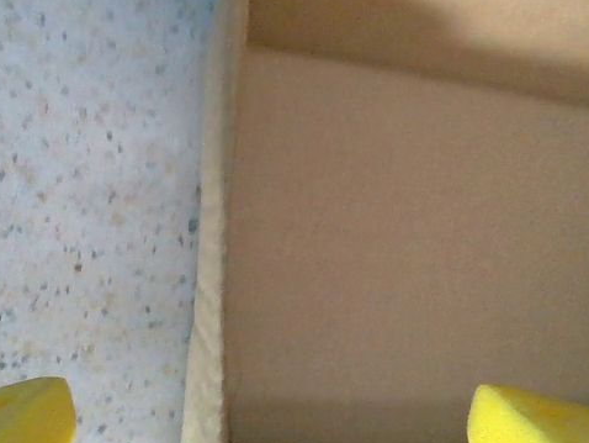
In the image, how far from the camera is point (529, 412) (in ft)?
0.25

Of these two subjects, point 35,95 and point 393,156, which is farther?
point 393,156

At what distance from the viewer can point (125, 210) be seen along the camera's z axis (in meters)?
0.16

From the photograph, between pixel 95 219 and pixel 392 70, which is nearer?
pixel 95 219

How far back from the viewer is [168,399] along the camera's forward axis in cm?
16.9

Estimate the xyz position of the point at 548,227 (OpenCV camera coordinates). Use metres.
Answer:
(0.114, 0.003, 0.222)

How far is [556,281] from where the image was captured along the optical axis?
22.4cm

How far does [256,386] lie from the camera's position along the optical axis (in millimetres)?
180

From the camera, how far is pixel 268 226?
179mm

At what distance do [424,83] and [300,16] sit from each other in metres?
0.07

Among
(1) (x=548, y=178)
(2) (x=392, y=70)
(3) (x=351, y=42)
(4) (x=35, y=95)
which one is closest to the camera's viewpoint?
(4) (x=35, y=95)

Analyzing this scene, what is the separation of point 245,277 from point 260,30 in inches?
3.42

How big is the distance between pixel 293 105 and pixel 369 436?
0.14 meters

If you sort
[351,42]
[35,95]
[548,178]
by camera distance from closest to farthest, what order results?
1. [35,95]
2. [351,42]
3. [548,178]

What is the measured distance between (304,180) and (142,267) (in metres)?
0.07

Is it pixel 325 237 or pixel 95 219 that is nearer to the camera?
pixel 95 219

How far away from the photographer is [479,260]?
21.0cm

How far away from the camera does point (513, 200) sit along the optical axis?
215 millimetres

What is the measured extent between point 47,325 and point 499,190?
187mm

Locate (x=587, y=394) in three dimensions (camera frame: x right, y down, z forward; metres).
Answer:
(0.138, 0.082, 0.232)

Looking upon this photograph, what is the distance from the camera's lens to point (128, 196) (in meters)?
0.16

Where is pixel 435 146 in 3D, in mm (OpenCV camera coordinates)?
(57, -31, 201)

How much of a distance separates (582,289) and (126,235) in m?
0.20
